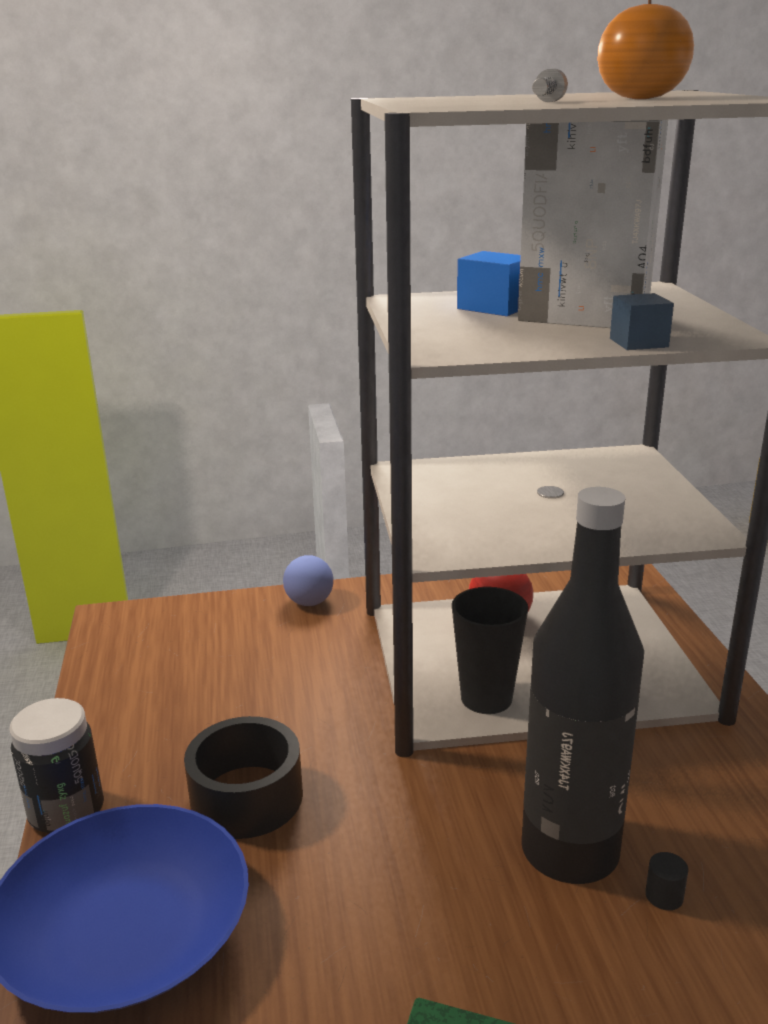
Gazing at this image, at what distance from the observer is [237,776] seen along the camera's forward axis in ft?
2.704

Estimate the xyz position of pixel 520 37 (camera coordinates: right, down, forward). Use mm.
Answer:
(399, -1385, 2784)

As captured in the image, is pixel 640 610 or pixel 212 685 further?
pixel 640 610

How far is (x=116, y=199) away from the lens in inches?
107.57

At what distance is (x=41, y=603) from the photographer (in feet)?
8.695

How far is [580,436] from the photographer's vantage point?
11.118 feet

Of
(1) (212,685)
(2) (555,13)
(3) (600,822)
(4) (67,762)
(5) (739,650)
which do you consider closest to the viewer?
(3) (600,822)

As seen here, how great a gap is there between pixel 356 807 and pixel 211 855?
0.129 metres

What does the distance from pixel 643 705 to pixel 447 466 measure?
29.9 centimetres

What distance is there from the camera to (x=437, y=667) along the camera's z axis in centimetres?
95.0

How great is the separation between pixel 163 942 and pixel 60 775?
0.154 meters

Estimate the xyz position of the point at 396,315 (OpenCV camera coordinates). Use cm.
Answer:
(0.9, -13.8, 67.2)

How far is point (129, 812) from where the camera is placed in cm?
74.2

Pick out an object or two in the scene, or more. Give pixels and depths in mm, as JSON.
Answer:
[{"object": "ball", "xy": [308, 580], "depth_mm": 1044}, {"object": "bolt", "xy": [550, 85], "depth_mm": 691}]

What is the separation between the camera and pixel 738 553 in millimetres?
803

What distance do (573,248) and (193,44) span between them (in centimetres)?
223.1

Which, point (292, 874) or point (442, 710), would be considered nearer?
point (292, 874)

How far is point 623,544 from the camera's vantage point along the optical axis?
811 millimetres
